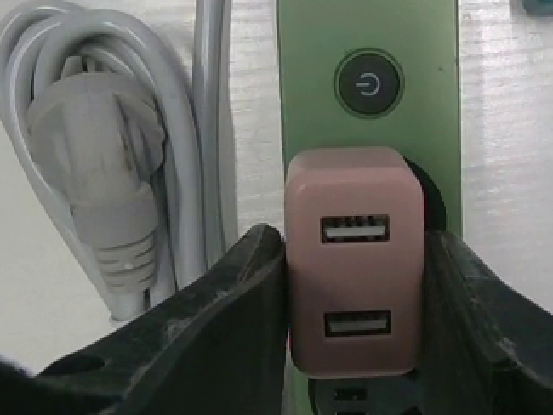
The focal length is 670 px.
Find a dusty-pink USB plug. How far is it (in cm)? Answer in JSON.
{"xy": [356, 221], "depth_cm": 12.4}
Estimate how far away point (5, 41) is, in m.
0.185
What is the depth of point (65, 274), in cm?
20.7
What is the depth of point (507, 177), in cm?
19.6
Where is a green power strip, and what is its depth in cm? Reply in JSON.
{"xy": [368, 41], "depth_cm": 16.6}
